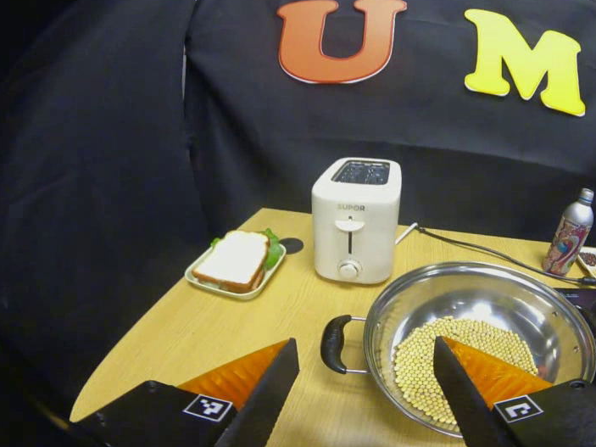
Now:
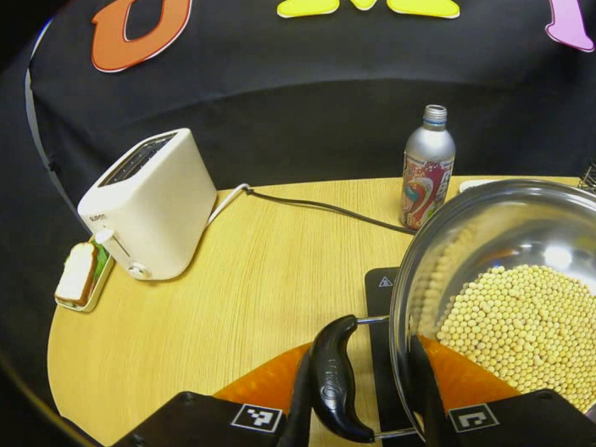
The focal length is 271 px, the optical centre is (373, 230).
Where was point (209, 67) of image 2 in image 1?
[402, 114]
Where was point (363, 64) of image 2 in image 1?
[518, 147]
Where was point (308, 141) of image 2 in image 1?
[465, 199]
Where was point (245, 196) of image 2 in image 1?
[418, 233]
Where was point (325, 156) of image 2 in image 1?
[474, 214]
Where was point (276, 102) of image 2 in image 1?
[451, 161]
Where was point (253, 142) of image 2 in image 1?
[422, 189]
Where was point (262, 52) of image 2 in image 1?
[448, 116]
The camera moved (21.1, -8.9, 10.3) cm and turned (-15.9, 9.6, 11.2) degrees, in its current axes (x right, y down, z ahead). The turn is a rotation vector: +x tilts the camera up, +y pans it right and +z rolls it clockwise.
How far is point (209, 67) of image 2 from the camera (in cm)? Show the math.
Match in image 1: (402, 114)
Lens distortion: too large to triangulate
Depth by eye ≈ 34.6 cm
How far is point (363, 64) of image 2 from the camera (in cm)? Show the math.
Match in image 1: (518, 147)
Lens distortion: too large to triangulate
Depth by eye ≈ 40.7 cm
